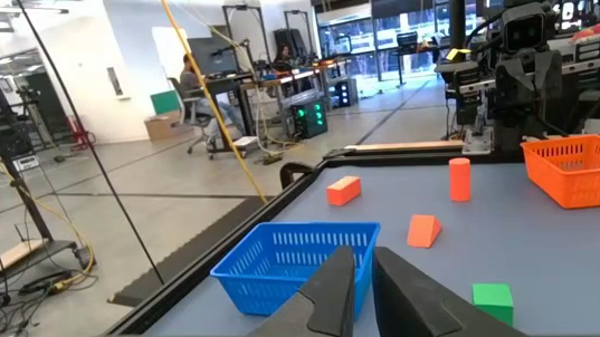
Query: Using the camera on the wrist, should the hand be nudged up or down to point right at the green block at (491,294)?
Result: Nudge it down.
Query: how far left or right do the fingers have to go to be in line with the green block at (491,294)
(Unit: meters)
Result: I'd say 0.127 m right.
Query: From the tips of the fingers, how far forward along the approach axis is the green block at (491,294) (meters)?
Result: 0.167 m forward.
